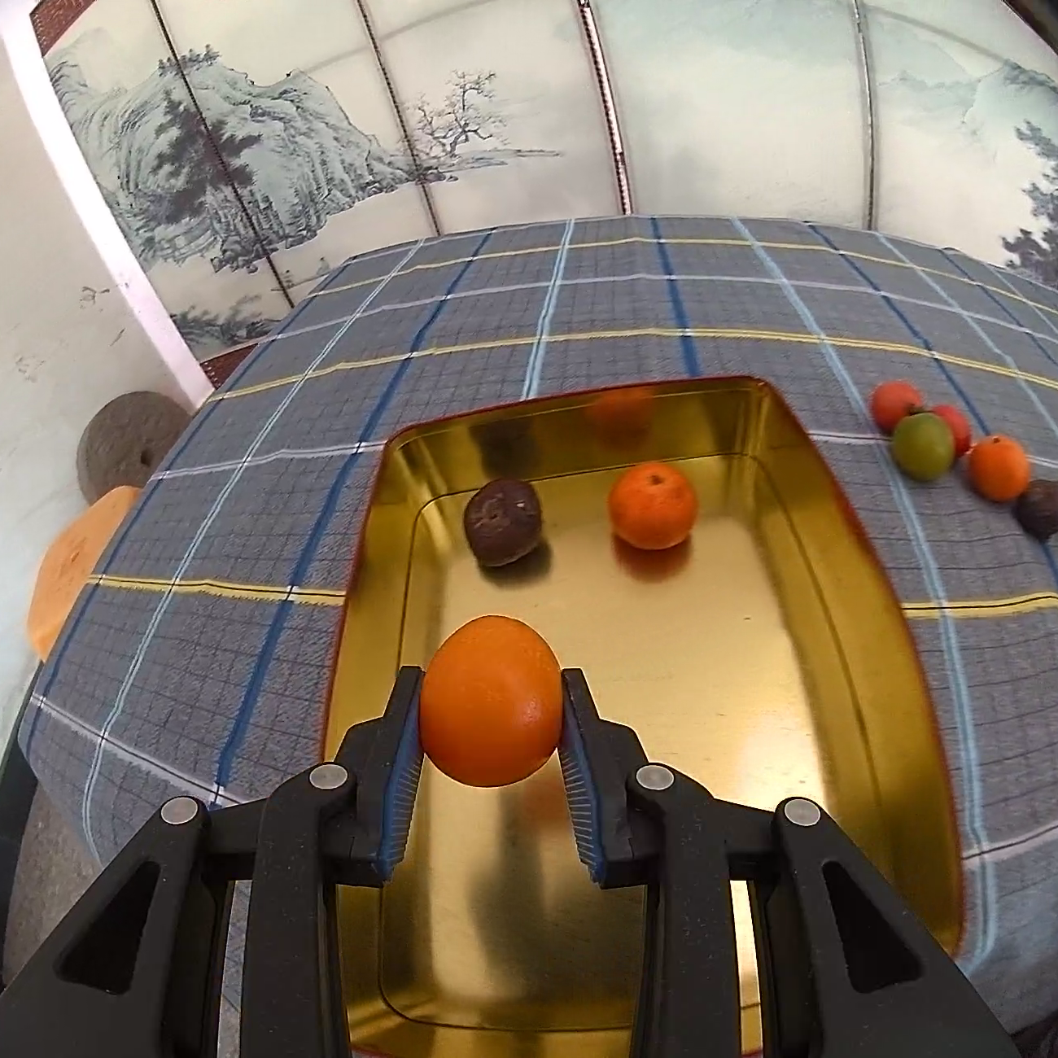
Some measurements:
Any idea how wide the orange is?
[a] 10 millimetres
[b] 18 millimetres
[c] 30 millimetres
c
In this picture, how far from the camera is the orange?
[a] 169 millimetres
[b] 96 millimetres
b
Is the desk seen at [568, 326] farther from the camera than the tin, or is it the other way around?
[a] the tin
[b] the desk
b
